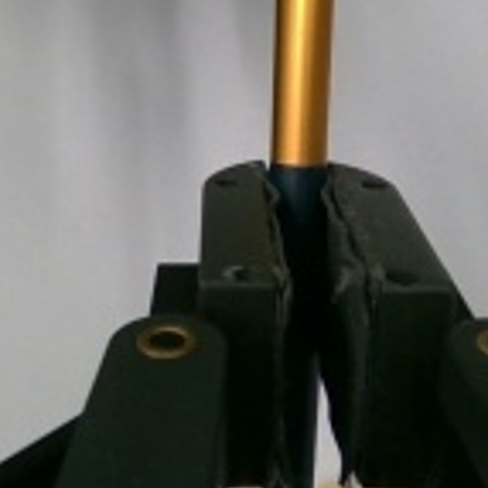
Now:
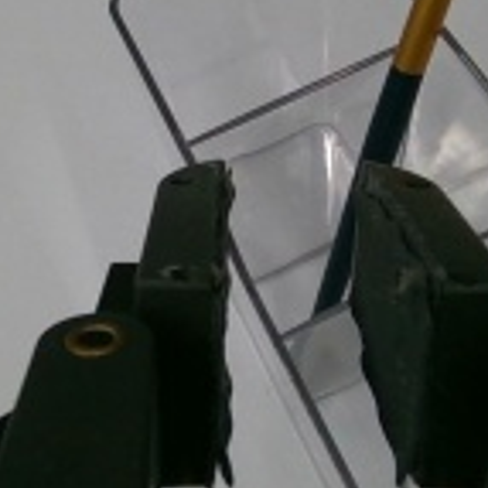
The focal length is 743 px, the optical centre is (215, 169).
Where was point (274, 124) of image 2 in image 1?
out of view
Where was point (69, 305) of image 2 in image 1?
out of view
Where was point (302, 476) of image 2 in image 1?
out of view
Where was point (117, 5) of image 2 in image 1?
out of view
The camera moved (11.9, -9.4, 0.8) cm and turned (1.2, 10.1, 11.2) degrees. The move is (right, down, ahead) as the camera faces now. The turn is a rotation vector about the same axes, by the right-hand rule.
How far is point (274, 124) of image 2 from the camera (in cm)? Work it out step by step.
Match in image 1: out of view, so can't triangulate
Depth ~ 16.3 cm
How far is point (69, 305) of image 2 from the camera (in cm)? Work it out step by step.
Match in image 1: out of view, so can't triangulate
Depth ~ 24.4 cm
